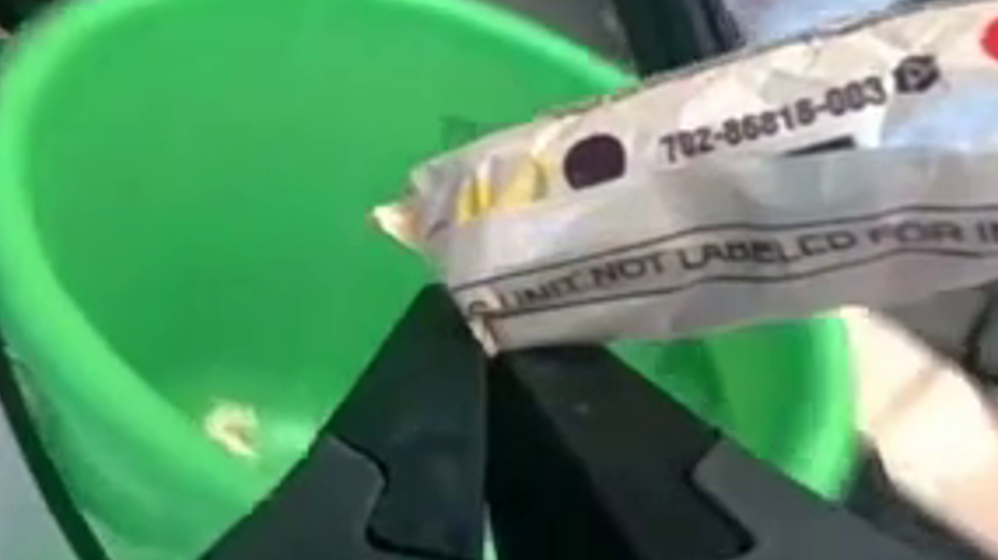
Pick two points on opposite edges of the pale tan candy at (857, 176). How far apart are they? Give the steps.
Physical size ≈ 2.2 cm
Edge pixels: (842, 30), (872, 305)
Size in the image = sqrt((872 - 842)^2 + (305 - 30)^2) = 277 px
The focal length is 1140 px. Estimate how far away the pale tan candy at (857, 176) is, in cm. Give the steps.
Distance from the camera = focal length * physical size / size in the image = 1140 * 2.2 / 277 = 9.1 cm
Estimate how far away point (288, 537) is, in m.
0.06
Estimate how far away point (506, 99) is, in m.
0.28
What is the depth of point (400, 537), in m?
0.06
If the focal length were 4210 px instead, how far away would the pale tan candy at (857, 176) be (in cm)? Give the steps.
Distance from the camera = focal length * physical size / size in the image = 4210 * 2.2 / 277 = 33.4 cm
